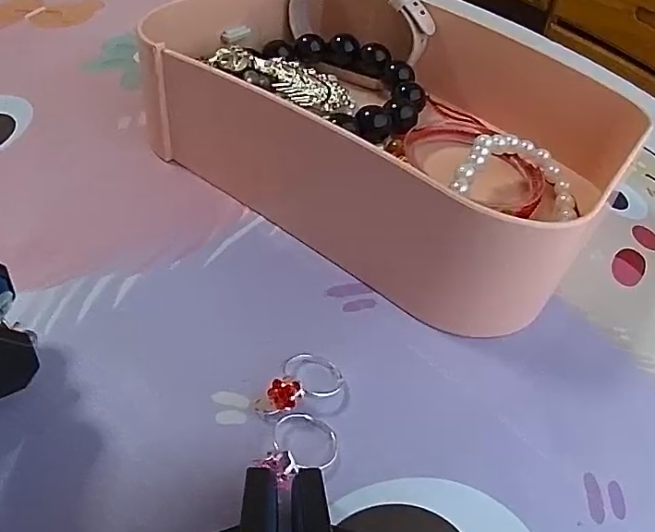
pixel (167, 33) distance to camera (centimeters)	21.4
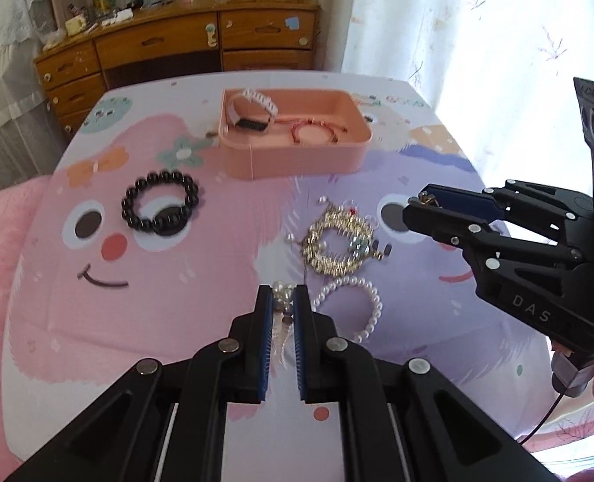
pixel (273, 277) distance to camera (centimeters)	24.3
